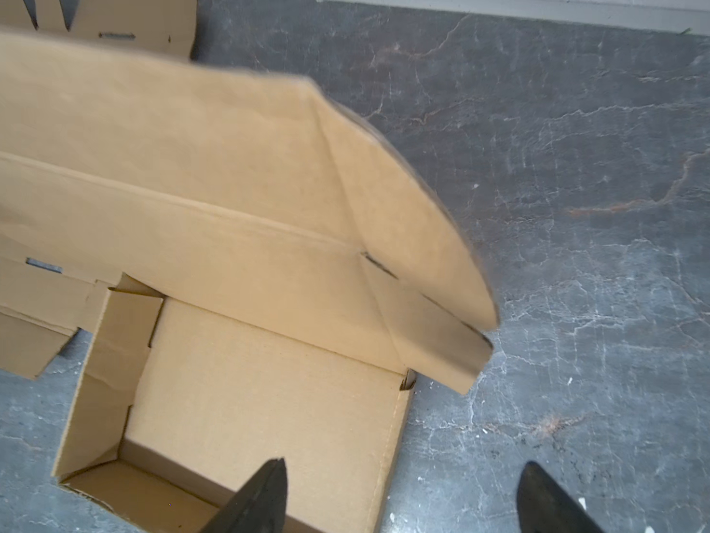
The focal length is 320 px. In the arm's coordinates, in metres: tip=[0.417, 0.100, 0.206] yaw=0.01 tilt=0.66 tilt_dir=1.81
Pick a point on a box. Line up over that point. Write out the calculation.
Box: pixel (92, 146)
Spot straight below the gripper: (436, 391)
Gap right in the picture ≈ -0.069 m
Gap up in the picture ≈ 0.080 m
Picture right, in the arm's axes = (cos(yaw), sin(yaw)) = (cos(0.01), sin(0.01)) = (1.000, 0.010)
Picture up, in the arm's axes = (-sin(yaw), cos(yaw)) = (-0.010, 1.000)
Move = gap right × picture right + gap up × picture up = -0.069 × (1.000, 0.010) + 0.080 × (-0.010, 1.000) = (-0.070, 0.079) m
Goal = tip + move = (0.417, 0.100) + (-0.070, 0.079) = (0.347, 0.179) m
Distance to move = √((-0.070)² + 0.079²) = 0.106 m
Lined up before moving (within 0.02 m)? 0.106 ≥ 0.02, so no
